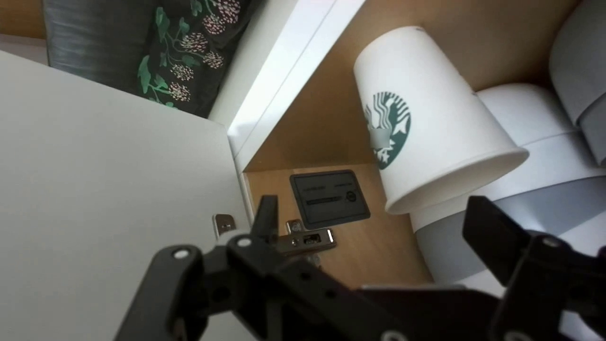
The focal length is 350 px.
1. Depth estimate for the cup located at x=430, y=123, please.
Approximately 17.5 cm.
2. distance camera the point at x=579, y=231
About 24.5 cm from the camera.
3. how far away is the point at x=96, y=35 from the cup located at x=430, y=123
My estimate is 137.9 cm.
